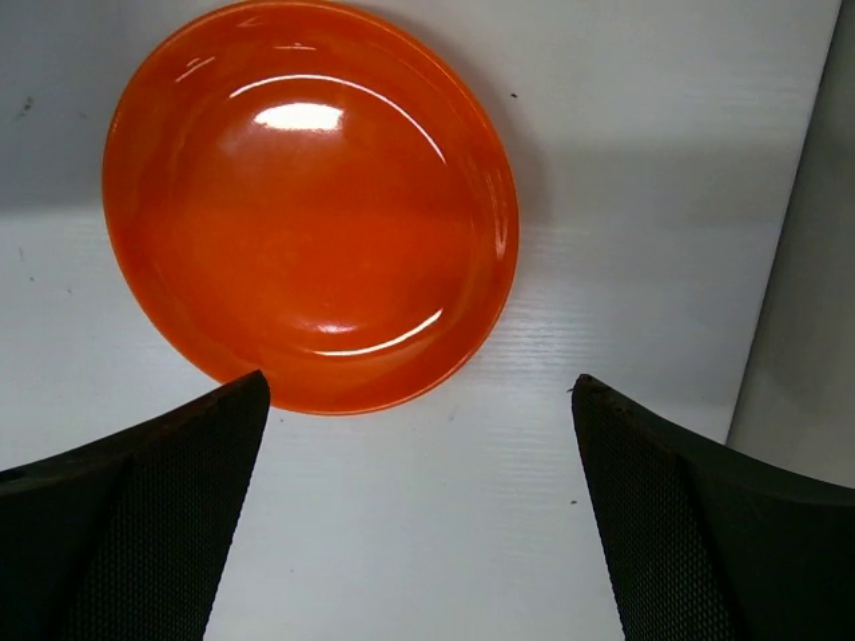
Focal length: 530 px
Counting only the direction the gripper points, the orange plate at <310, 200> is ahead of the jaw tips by 8.2 centimetres.
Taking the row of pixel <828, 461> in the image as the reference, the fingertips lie above it.
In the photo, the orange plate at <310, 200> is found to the left of the gripper.
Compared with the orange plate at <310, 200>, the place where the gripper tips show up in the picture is lower.
